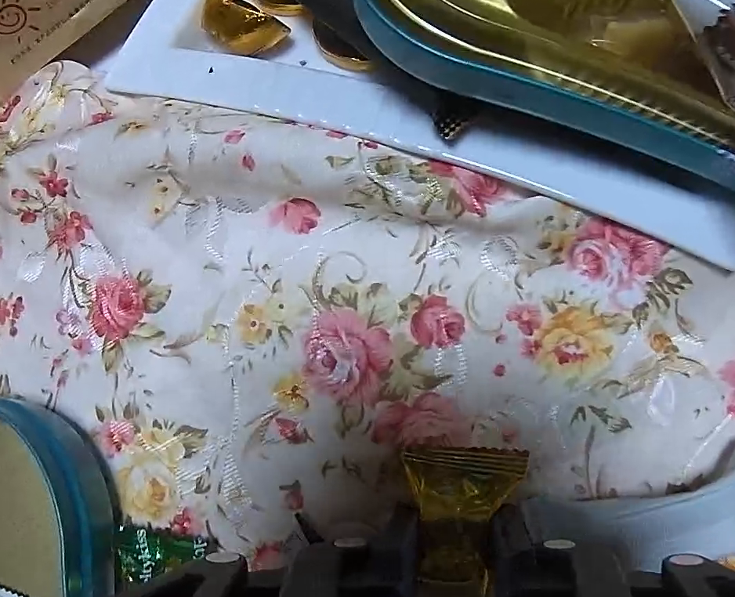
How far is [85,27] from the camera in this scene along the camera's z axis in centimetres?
19.2

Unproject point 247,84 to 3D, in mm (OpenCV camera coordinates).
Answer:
(-40, -69, 178)

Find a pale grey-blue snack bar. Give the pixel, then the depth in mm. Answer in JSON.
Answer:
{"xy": [675, 505], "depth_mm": 134}

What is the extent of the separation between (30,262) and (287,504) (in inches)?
5.06

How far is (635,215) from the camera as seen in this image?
0.517 ft

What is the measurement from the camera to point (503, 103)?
0.476ft

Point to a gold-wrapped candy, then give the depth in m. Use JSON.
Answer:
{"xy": [461, 497], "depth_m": 0.140}

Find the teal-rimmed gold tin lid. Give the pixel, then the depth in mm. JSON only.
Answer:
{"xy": [87, 497], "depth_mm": 151}

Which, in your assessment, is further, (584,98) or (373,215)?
(373,215)

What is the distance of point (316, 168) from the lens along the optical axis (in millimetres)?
165

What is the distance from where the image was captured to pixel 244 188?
0.574 ft

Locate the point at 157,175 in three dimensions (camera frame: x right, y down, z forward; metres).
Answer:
(-0.066, -0.039, 0.172)

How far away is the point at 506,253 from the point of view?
0.571 feet

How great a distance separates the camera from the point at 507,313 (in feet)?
0.562

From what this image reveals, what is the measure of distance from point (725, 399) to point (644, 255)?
2.13 inches

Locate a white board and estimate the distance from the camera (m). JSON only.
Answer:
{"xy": [454, 144], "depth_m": 0.165}

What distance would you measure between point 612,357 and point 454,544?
75 millimetres

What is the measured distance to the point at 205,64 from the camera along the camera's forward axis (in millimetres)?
182

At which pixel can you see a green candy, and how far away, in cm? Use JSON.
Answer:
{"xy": [153, 556], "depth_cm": 15.6}

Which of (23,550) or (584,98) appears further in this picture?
(23,550)

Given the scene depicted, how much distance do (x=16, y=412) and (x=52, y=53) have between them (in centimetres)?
13.7

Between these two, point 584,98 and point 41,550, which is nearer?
point 584,98
